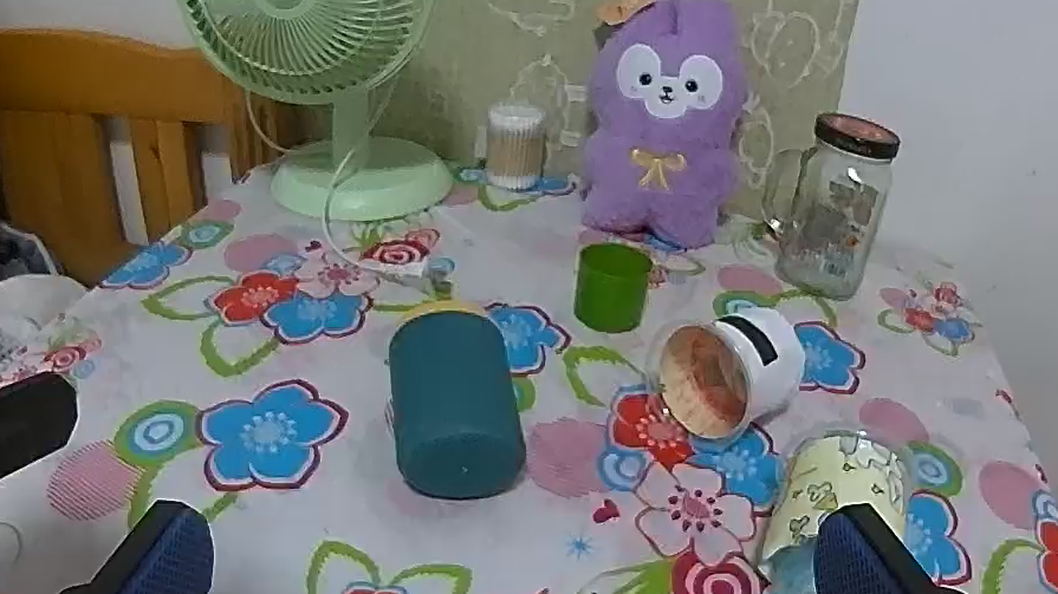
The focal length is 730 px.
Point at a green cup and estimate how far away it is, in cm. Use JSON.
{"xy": [611, 271], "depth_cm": 53.2}
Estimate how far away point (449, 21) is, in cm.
69.8
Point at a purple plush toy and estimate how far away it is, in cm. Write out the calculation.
Position in the image: (670, 79)
Edge pixels: (596, 114), (734, 125)
Apparent span = √((734 − 596)² + (125 − 114)²) = 138 px
True span ≈ 12.2 cm
Depth = focal length × true span ÷ apparent span = 730 × 12.2 ÷ 138 = 64.5 cm
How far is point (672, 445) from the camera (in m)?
0.417
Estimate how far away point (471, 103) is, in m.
0.736
